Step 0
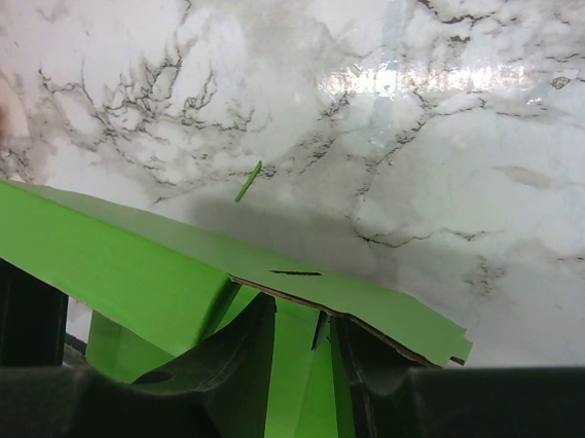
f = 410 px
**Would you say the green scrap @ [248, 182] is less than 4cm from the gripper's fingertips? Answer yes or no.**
No

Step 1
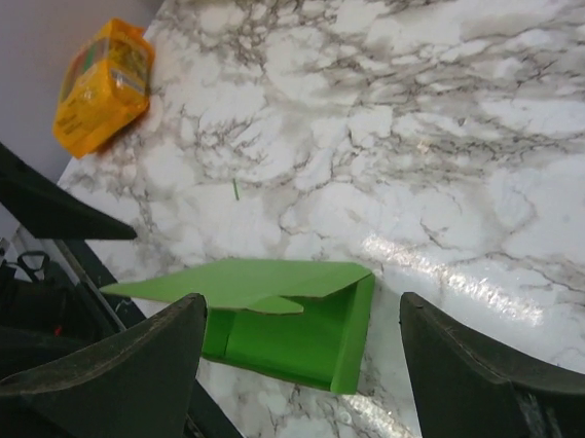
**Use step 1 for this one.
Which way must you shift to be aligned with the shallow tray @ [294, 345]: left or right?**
Left

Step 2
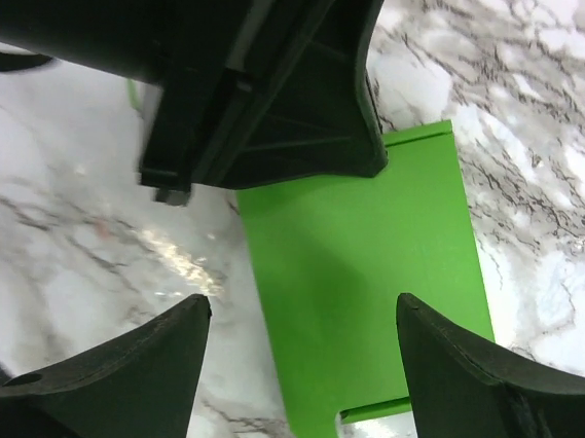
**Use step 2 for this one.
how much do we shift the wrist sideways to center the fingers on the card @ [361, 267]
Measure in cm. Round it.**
Right: 3cm

